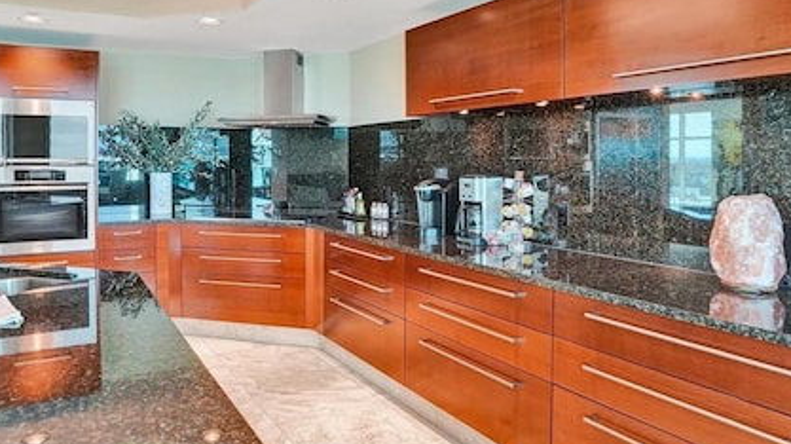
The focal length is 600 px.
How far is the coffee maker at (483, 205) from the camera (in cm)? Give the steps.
Endpoints: (479, 175), (479, 243)
Actual size ≈ 34.2 cm
Apparent size = 243 - 175 = 68 px
Depth = focal length × actual size / apparent size = 600 × 34.2 / 68 = 301.8 cm
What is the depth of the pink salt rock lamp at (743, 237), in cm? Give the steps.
Endpoints: (753, 194), (752, 293)
Actual size ≈ 30.2 cm
Apparent size = √((753 - 752)² + (293 - 194)²) = 99 px
Depth = focal length × actual size / apparent size = 600 × 30.2 / 99 = 183.0 cm
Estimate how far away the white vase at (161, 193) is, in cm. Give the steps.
Endpoints: (160, 172), (161, 220)
Actual size ≈ 33.6 cm
Apparent size = √((161 - 160)² + (220 - 172)²) = 48 px
Depth = focal length × actual size / apparent size = 600 × 33.6 / 48 = 420.0 cm
